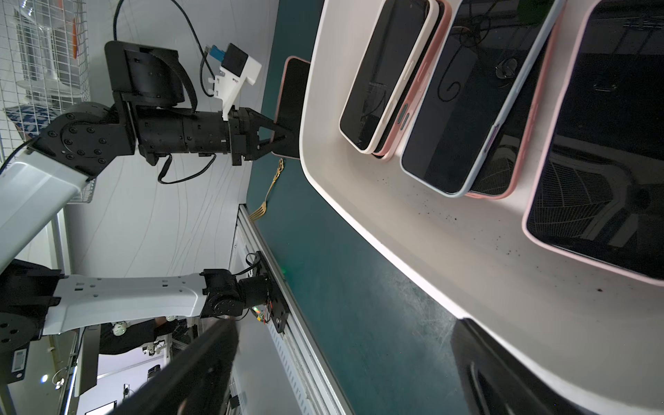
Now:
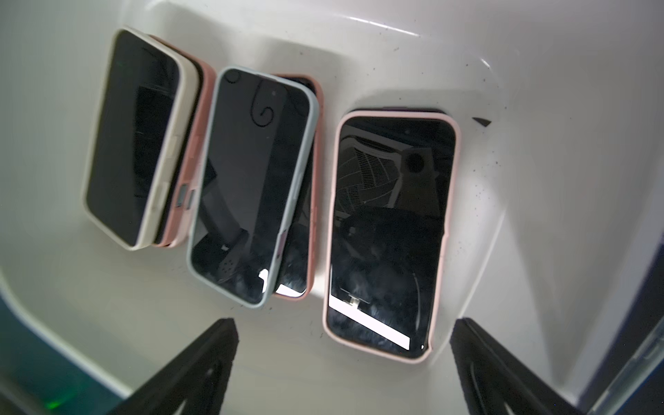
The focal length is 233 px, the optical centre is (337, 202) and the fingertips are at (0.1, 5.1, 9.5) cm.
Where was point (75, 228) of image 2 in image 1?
[333, 140]
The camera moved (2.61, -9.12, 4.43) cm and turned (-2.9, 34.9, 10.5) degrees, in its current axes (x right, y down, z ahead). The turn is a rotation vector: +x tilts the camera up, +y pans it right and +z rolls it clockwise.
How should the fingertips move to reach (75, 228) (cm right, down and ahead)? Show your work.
Same point in image 1: (333, 140)
Lens distortion: small, but non-square pixels can throw off triangulation
Depth by eye ≈ 19.3 cm
Right of the camera ≈ -21.7 cm
Down from the camera ≈ 2.0 cm
From the fingertips = (right, down, depth) - fingertips = (-21.7, 2.0, 19.3) - (0.1, 5.1, 9.5) = (-21.8, -3.1, 9.8) cm
Between the fingers? no
